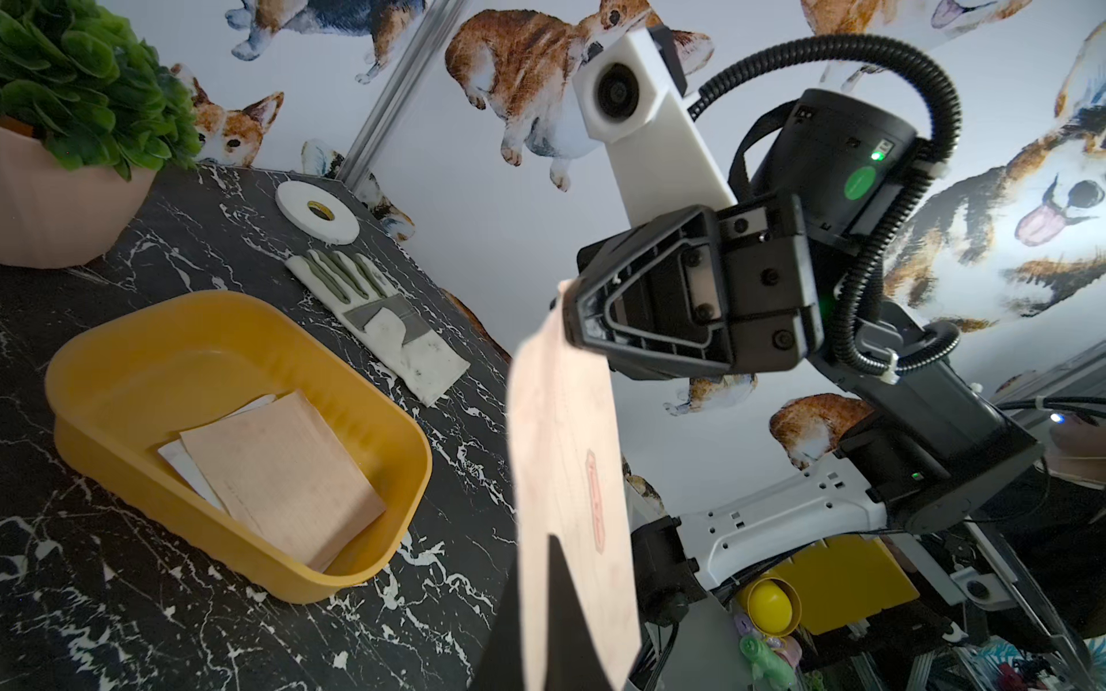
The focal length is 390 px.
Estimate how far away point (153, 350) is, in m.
0.295
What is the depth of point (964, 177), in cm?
52.3
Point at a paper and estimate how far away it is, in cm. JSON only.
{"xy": [281, 473], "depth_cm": 31.0}
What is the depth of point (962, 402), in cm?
28.8
